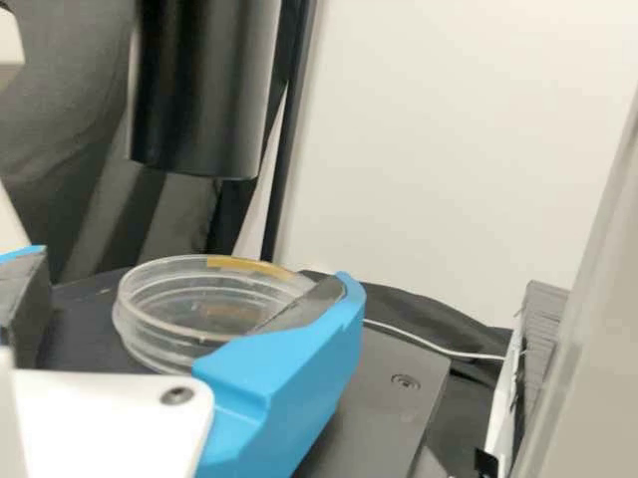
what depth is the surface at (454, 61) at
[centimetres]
78.4

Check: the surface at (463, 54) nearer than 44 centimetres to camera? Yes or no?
no

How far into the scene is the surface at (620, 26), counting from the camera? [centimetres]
68.0

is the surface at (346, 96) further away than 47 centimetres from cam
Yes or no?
yes

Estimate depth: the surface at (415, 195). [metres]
0.867

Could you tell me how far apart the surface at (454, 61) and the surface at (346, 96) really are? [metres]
0.206

